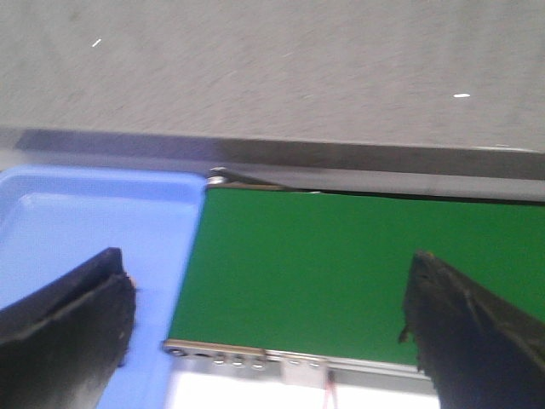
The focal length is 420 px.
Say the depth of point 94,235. Relative to the camera, point 94,235 sits at a depth of 0.463 m.
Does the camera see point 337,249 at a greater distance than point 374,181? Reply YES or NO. NO.
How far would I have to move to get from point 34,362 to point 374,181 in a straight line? distance from point 34,362 to point 374,181 is roughly 0.399 m
